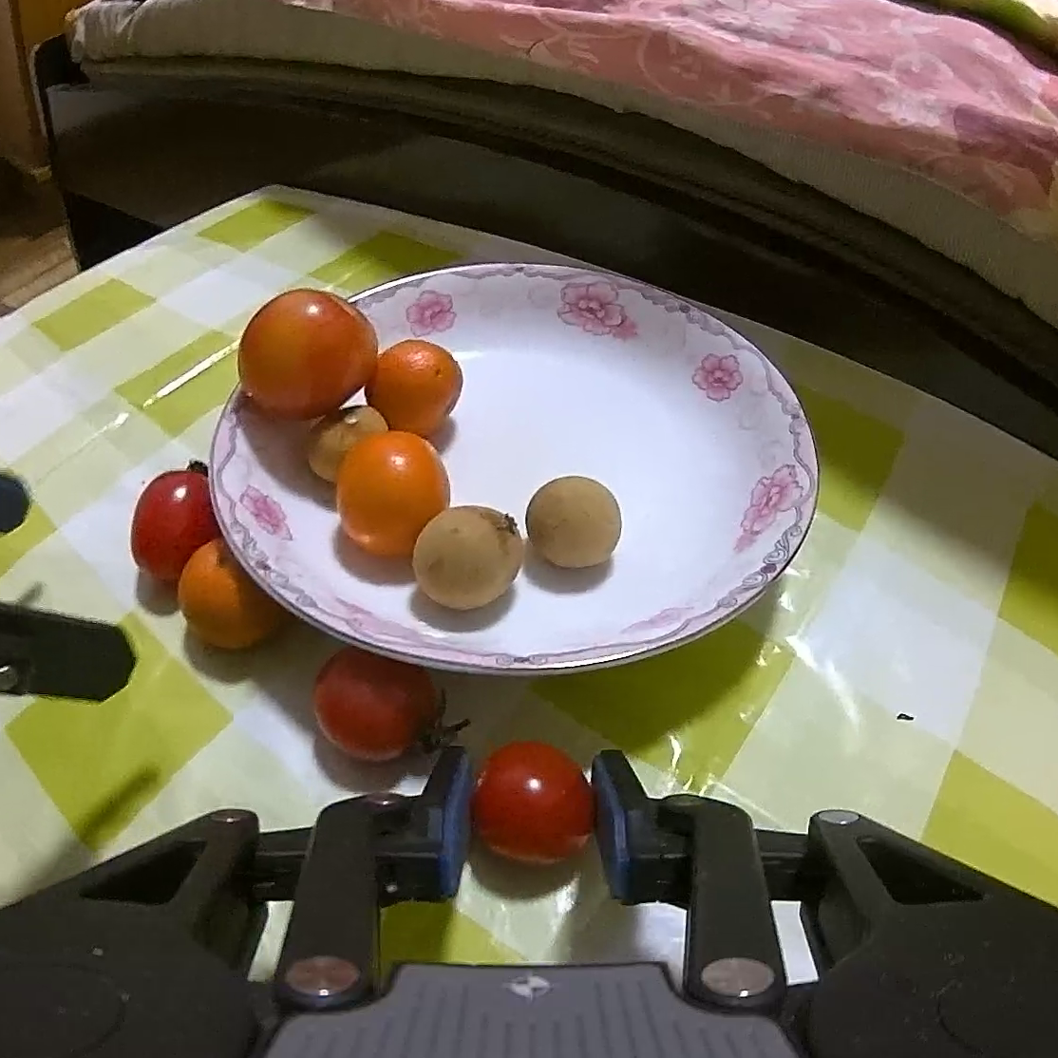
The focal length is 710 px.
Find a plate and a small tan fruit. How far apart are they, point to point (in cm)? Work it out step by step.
Plate: pixel (595, 373), depth ≈ 25.8 cm
Small tan fruit: pixel (467, 557), depth ≈ 17.9 cm
Gap in the image plane ≈ 8.5 cm
Depth gap = 25.8 - 17.9 = 7.9 cm
Distance = √(gap in the image plane² + depth gap²) = √(8.5² + 7.9²) = 11.6 cm
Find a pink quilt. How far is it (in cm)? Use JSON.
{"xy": [937, 95], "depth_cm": 16.4}
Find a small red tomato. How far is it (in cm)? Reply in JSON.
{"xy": [531, 806], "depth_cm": 13.2}
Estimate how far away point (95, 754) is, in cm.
17.1
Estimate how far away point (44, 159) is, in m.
0.86
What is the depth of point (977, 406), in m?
0.23
